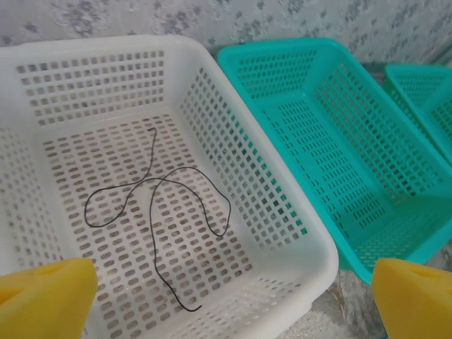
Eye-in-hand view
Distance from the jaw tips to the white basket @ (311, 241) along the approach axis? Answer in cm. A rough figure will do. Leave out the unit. 16
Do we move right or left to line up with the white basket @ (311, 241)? right
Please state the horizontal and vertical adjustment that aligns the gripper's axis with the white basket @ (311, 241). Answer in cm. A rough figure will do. right by 8, down by 12
